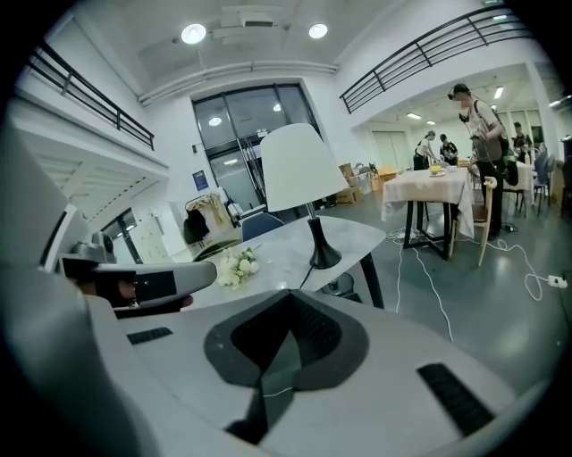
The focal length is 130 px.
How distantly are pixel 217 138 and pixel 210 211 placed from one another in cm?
203.1

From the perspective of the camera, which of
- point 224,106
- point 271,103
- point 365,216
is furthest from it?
point 271,103

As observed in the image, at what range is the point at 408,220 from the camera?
1067 mm

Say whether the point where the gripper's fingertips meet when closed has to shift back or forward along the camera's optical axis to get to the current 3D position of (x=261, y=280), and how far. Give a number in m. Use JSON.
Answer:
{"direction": "forward", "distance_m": 0.298}

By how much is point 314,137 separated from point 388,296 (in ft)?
3.830

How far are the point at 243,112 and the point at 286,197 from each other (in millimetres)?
4540

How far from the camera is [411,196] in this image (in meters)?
0.863

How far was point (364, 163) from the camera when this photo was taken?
12.959 feet

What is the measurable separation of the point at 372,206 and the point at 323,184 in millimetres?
3123

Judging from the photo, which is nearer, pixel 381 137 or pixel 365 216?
pixel 365 216

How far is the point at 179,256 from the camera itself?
246.9 centimetres

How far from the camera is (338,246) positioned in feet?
1.437

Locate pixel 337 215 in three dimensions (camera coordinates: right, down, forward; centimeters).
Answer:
(111.3, -20.4, 308.8)

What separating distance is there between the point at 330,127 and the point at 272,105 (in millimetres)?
1935

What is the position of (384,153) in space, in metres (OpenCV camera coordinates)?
(3.453, -2.607, 4.008)

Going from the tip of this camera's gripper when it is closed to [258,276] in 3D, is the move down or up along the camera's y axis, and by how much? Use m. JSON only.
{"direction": "down", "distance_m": 0.124}

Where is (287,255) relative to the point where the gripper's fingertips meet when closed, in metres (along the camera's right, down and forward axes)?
(-0.004, 0.068, 0.400)

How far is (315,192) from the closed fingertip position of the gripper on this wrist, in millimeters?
196

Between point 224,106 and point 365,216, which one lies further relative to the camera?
point 224,106

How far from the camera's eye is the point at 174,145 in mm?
2484

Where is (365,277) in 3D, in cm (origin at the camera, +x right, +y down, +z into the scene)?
(28.3, 19.9, 44.9)

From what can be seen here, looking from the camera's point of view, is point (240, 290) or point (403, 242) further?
point (403, 242)

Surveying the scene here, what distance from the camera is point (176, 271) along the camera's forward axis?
0.082 meters

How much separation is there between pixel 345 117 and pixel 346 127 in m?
0.400

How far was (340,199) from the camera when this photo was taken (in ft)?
12.573

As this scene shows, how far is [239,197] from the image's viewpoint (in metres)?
3.451

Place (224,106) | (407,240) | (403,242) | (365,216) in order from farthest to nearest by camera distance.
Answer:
(224,106), (365,216), (403,242), (407,240)
